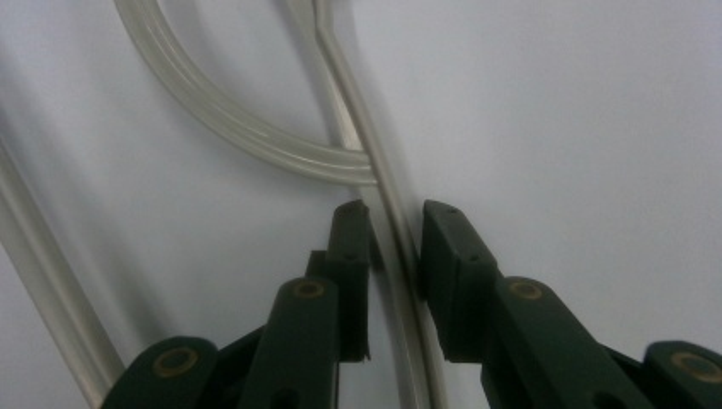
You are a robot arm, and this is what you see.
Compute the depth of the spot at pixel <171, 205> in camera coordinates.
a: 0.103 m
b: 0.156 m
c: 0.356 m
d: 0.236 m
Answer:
a
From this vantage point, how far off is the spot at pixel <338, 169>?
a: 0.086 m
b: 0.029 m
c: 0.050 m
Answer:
a
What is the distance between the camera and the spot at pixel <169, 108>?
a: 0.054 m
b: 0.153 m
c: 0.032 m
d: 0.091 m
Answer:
d
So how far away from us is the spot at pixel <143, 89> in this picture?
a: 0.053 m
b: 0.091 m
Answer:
b
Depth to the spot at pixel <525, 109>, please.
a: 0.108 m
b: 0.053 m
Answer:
a
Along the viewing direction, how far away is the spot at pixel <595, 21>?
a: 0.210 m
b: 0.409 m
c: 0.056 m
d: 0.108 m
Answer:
d
